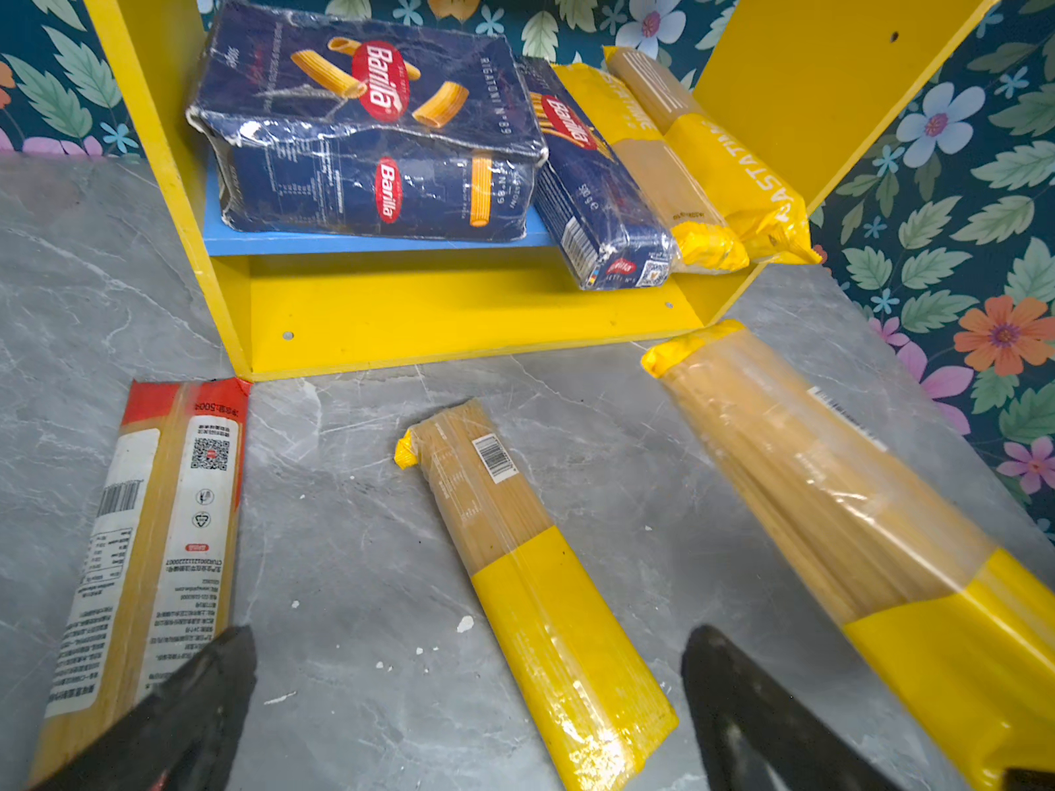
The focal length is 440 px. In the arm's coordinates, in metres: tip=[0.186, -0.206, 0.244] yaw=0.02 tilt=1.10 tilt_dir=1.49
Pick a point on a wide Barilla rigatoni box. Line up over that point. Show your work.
Wide Barilla rigatoni box: at (368, 124)
Spot straight below the gripper: (399, 712)
Offset right in the picture ~ -0.051 m
Offset up in the picture ~ 0.244 m
Picture right, in the arm's axes = (cos(yaw), sin(yaw)) = (cos(0.02), sin(0.02)) = (1.000, 0.020)
Picture up, in the arm's axes = (-sin(yaw), cos(yaw)) = (-0.020, 1.000)
Move = offset right * picture right + offset up * picture up = -0.051 * (1.000, 0.020) + 0.244 * (-0.020, 1.000) = (-0.056, 0.243) m
Target = tip + move = (0.186, -0.206) + (-0.056, 0.243) = (0.130, 0.037) m
Distance to move = sqrt((-0.056)**2 + 0.243**2) = 0.249 m
Already lined up (within 0.02 m)? 0.249 >= 0.02, so no
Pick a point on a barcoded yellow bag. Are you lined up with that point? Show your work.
Barcoded yellow bag: at (759, 204)
Spot straight below the gripper: (399, 712)
Offset right in the picture ~ 0.238 m
Offset up in the picture ~ 0.295 m
Picture right, in the arm's axes = (cos(yaw), sin(yaw)) = (cos(0.02), sin(0.02)) = (1.000, 0.020)
Picture up, in the arm's axes = (-sin(yaw), cos(yaw)) = (-0.020, 1.000)
Move = offset right * picture right + offset up * picture up = 0.238 * (1.000, 0.020) + 0.295 * (-0.020, 1.000) = (0.232, 0.300) m
Target = tip + move = (0.186, -0.206) + (0.232, 0.300) = (0.418, 0.094) m
Distance to move = sqrt(0.232**2 + 0.300**2) = 0.379 m
Lined up (within 0.02 m)? 0.379 >= 0.02, so no
